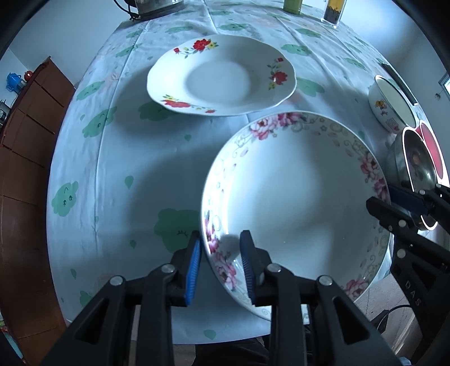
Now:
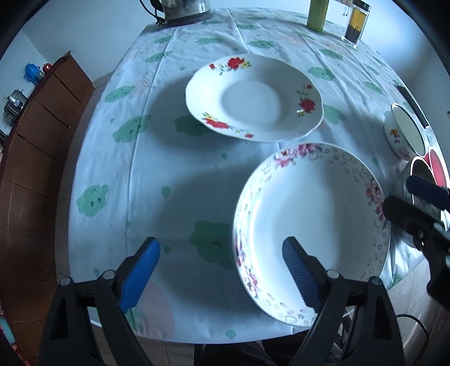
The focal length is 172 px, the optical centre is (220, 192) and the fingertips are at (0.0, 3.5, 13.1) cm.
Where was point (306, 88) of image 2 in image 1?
[278, 62]
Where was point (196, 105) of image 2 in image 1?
[157, 89]
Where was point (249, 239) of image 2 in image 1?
[223, 221]
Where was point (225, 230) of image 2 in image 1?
[191, 217]
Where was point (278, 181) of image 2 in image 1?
[257, 155]
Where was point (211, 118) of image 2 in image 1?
[172, 99]
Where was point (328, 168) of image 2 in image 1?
[316, 141]
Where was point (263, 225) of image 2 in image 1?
[240, 206]
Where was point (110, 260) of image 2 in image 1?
[83, 260]
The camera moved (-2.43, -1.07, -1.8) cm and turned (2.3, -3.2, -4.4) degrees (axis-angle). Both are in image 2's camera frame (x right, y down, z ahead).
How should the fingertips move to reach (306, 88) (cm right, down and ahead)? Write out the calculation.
Same point in image 1: (278, 62)
Lens distortion: too large to triangulate
Depth ~ 18.9 cm
Right of the camera ~ 12.3 cm
Down from the camera ~ -14.7 cm
From the fingertips = (right, down, depth) - fingertips = (12.3, -14.7, 18.9) - (0.0, 3.5, 13.1) = (12.3, -18.2, 5.8) cm
Would closing now pinch that exact spot? no
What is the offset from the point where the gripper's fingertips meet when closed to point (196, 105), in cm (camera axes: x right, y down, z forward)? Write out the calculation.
Same point in image 1: (157, 89)
Lens distortion: too large to triangulate
Depth ~ 18.9 cm
Right of the camera ~ -2.9 cm
Down from the camera ~ -10.5 cm
From the fingertips = (right, down, depth) - fingertips = (-2.9, -10.5, 18.9) - (0.0, 3.5, 13.1) = (-2.9, -14.0, 5.8) cm
Would closing now pinch that exact spot? no
